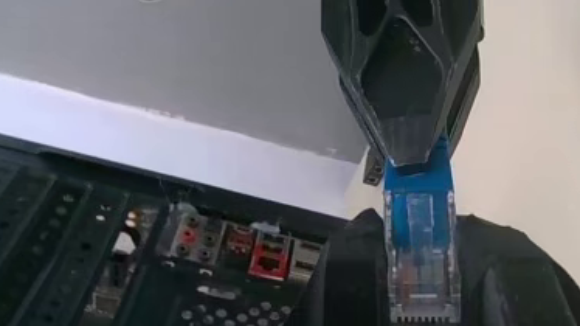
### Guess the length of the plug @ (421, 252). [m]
0.023 meters, roughly.

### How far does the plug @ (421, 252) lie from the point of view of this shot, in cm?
Looks like 8.9 centimeters.

